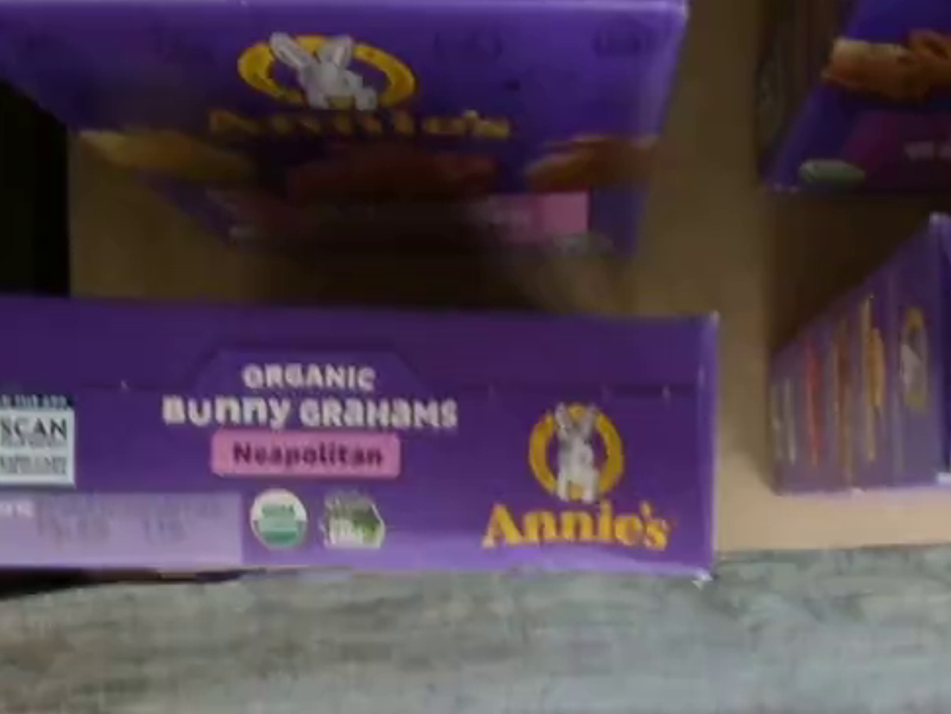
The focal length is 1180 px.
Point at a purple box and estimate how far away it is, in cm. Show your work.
Pixel: (102, 434)
Edge pixels: (311, 566), (315, 311)
Size in pixels = sqrt((315 - 311)**2 + (566 - 311)**2) = 255 px
True size ~ 4.3 cm
Distance from the camera = focal length * true size / size in pixels = 1180 * 4.3 / 255 = 19.9 cm
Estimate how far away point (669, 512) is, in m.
0.197
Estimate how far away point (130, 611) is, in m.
0.474
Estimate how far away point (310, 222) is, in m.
0.354
